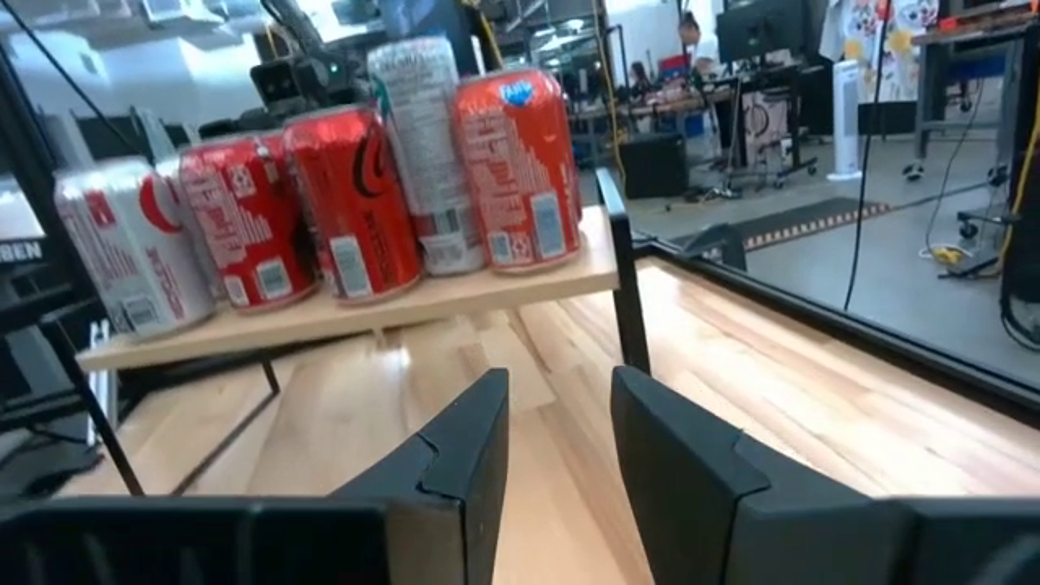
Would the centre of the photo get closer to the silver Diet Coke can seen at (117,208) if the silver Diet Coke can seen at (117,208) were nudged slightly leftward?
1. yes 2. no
2
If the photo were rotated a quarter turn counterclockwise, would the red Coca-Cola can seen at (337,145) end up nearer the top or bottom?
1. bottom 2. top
1
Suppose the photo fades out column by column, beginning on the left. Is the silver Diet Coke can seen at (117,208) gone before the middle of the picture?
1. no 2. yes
2
